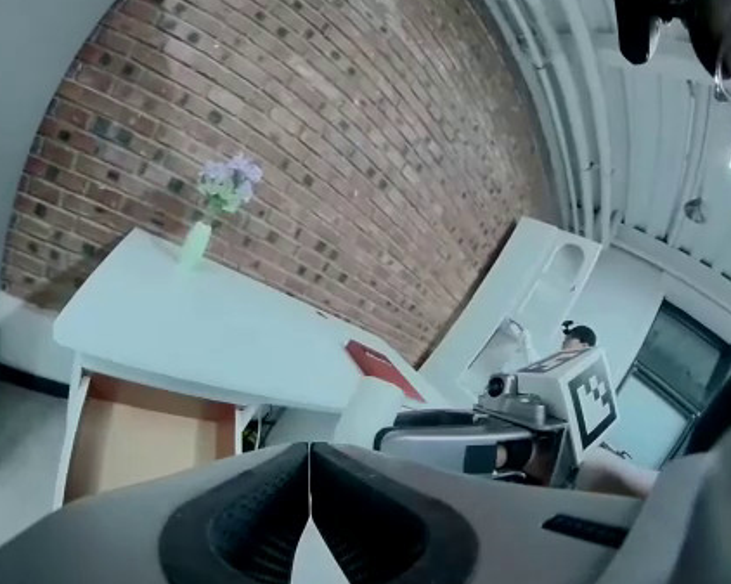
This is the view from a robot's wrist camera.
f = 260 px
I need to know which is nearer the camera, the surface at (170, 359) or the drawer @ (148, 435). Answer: The surface at (170, 359)
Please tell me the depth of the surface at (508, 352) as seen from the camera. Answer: About 87.5 inches
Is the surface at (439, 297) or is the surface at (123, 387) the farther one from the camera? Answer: The surface at (439, 297)
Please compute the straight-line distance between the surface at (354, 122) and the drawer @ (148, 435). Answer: About 46.7 inches
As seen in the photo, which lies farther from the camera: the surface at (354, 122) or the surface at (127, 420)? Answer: The surface at (354, 122)
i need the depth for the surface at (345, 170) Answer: About 39.8 inches
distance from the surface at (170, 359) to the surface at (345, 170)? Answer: About 37.1 inches
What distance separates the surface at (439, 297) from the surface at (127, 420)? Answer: About 67.1 inches
